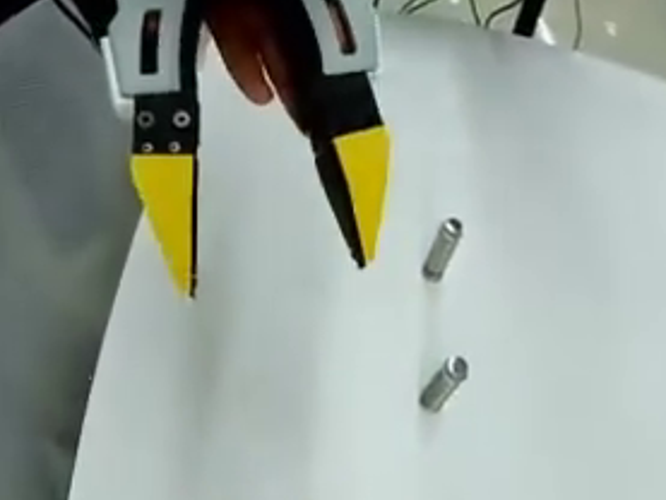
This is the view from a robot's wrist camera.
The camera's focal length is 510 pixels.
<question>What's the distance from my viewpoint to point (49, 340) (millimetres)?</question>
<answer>approx. 335 millimetres</answer>
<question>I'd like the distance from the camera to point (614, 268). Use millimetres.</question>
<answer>approx. 396 millimetres</answer>
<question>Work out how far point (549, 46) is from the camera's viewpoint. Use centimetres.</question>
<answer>approx. 61.5 centimetres</answer>
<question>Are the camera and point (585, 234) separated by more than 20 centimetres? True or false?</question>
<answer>true</answer>
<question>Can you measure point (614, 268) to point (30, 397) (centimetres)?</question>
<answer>approx. 48.2 centimetres</answer>
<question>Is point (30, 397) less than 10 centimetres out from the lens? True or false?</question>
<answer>false</answer>
